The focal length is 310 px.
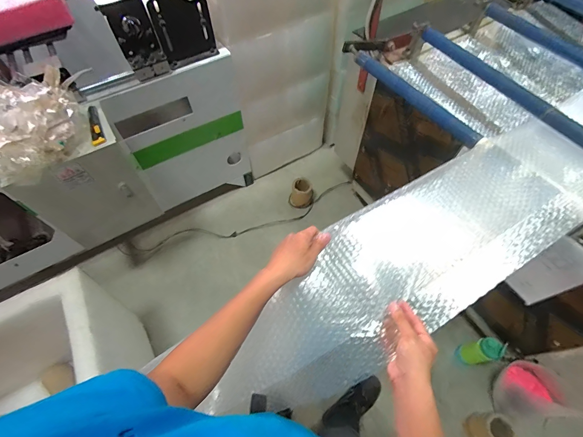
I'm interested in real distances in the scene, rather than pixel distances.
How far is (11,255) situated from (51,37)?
864 millimetres

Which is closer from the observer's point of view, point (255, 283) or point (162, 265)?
point (255, 283)

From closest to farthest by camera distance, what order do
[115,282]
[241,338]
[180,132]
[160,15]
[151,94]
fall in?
[241,338]
[160,15]
[151,94]
[180,132]
[115,282]

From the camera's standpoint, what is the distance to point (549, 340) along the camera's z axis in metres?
0.909

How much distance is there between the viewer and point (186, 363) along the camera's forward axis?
0.398 metres

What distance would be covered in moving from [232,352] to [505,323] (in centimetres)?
100.1

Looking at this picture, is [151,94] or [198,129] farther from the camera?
[198,129]

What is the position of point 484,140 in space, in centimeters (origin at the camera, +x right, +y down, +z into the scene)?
(42.2, -17.1, 67.2)

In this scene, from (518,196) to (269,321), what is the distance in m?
0.529

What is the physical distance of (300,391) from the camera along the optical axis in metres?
0.508

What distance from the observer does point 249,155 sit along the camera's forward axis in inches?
59.29

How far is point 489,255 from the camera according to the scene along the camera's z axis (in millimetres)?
524

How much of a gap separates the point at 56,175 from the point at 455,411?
154.3 cm

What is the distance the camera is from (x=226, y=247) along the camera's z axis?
1509 mm

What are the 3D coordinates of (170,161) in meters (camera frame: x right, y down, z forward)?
(-0.503, -0.238, 1.281)

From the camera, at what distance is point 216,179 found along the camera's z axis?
150.2 centimetres

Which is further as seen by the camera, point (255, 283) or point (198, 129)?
point (198, 129)

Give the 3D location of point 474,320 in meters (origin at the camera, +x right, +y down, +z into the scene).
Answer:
(0.709, 0.396, 1.190)

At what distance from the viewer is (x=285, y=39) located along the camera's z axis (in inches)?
45.14

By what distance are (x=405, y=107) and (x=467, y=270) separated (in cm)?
67.4

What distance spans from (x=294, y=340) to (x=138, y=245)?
1170 mm

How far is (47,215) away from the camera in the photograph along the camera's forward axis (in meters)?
1.126

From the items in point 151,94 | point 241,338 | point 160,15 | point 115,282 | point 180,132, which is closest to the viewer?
point 241,338
